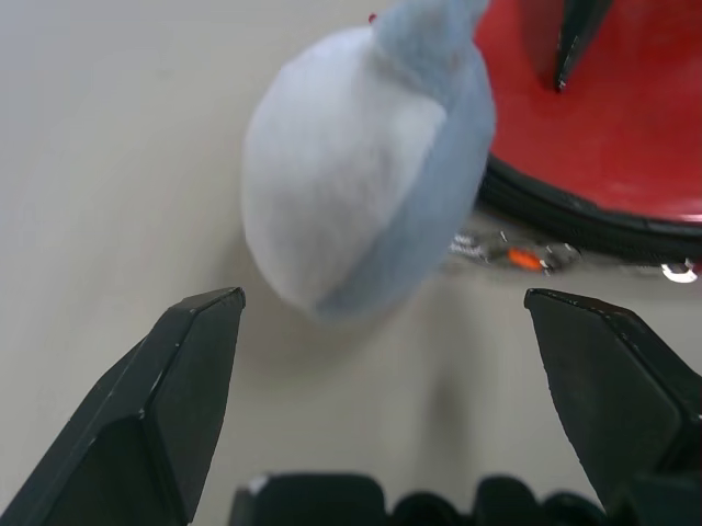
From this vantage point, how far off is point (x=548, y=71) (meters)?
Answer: 0.16 m or so.
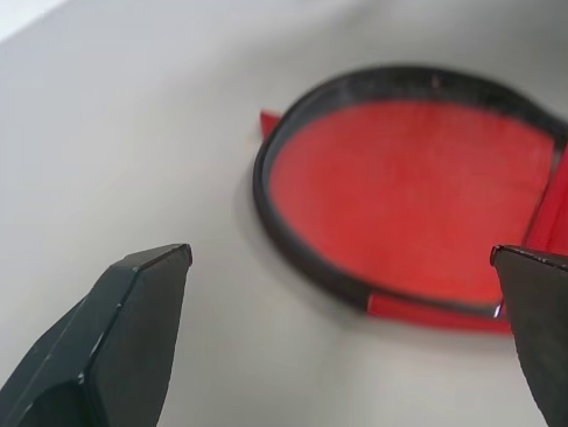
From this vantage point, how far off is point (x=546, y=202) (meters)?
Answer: 0.21 m or so.
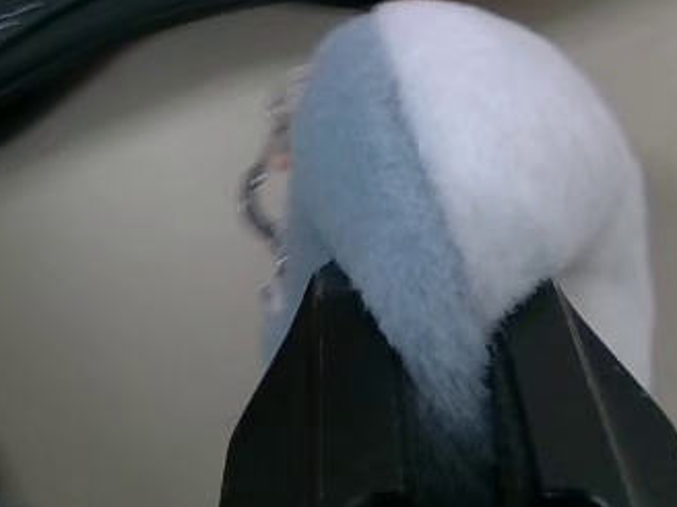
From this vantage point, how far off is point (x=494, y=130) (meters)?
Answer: 0.07 m or so.
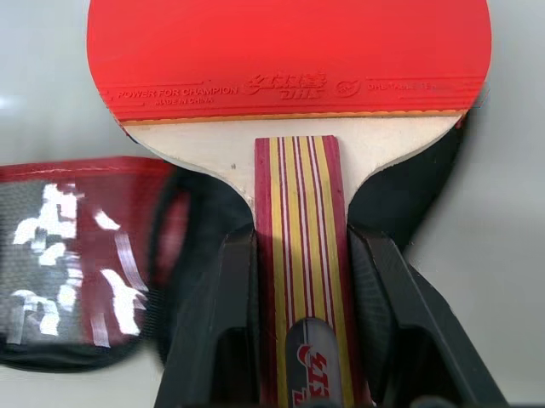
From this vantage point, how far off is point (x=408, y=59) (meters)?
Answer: 0.11 m or so.
